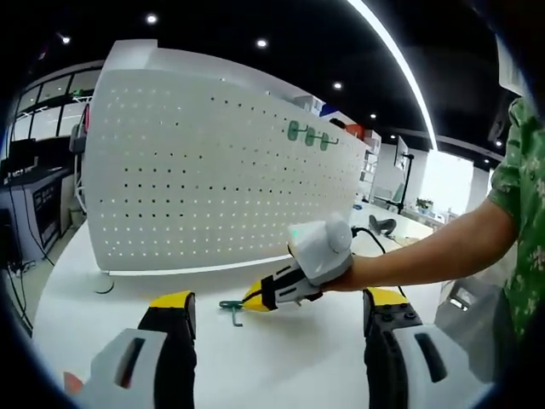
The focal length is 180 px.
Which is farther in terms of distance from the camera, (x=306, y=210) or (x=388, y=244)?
(x=388, y=244)

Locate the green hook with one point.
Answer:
(232,307)

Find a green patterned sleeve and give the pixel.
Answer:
[520, 179]

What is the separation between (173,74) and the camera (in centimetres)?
19.2

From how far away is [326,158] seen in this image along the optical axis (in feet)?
1.443

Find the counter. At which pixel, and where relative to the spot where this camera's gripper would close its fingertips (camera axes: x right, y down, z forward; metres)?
[281, 357], offset (0.009, 0.157, 0.064)

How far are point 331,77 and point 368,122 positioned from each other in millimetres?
2116

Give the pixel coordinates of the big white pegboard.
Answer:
(221, 182)

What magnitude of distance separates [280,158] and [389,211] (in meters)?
1.804

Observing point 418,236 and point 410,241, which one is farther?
point 418,236

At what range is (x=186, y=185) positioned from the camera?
277 millimetres

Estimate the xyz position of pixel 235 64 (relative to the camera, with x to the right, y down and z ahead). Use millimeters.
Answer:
(-673, -2344, 2174)

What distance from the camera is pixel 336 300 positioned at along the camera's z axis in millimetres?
328

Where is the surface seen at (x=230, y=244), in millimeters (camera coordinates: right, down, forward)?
(-98, 76, 365)

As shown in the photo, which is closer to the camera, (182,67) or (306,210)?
(306,210)

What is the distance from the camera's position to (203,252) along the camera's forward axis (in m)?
0.333

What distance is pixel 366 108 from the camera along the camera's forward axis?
341.6cm

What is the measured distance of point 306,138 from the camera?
1.257 feet

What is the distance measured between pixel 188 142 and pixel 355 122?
5158 millimetres

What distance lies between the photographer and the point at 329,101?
11.398 feet

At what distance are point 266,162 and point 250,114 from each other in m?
0.100
